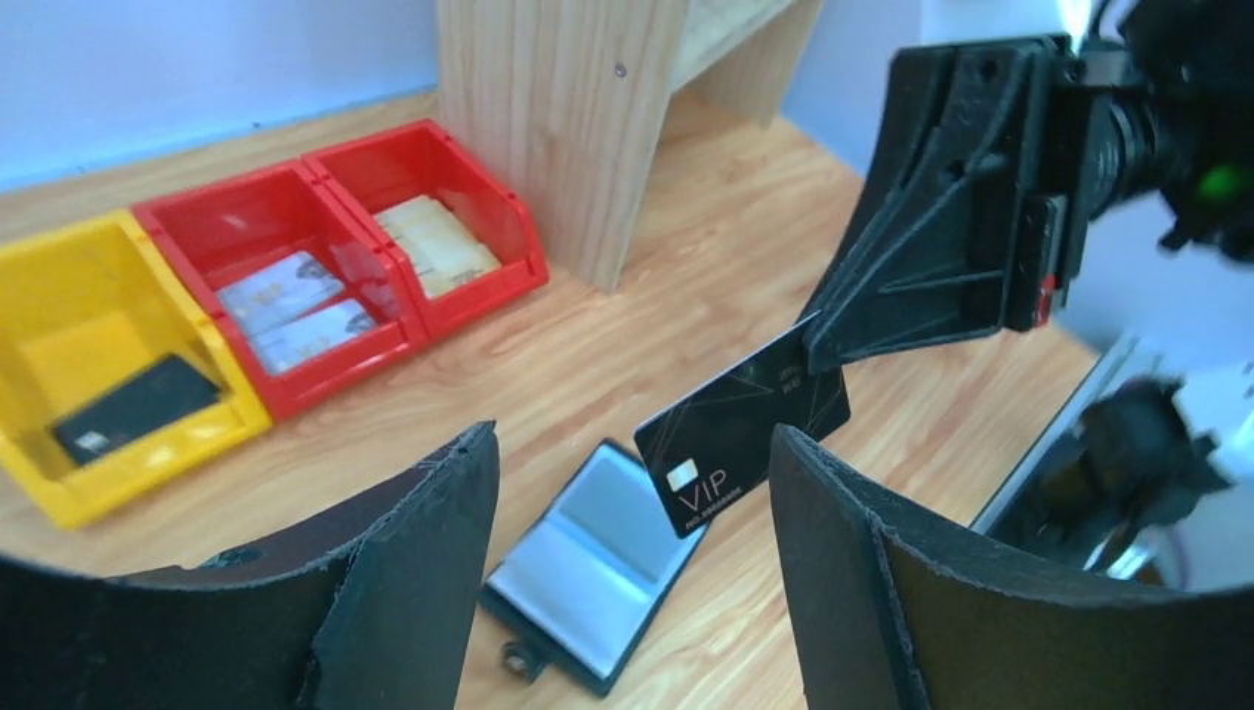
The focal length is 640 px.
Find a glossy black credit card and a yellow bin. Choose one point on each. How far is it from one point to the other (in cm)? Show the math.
Glossy black credit card: pixel (712, 429), depth ≈ 22.0 cm
Yellow bin: pixel (102, 314), depth ≈ 46.4 cm
Difference in the image plane ≈ 42.3 cm
Depth difference = 46.4 - 22.0 = 24.4 cm
Straight-line distance = √(difference in the image plane² + depth difference²) = √(42.3² + 24.4²) = 48.8 cm
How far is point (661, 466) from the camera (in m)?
0.216
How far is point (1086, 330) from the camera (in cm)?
75.6
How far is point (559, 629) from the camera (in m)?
0.396
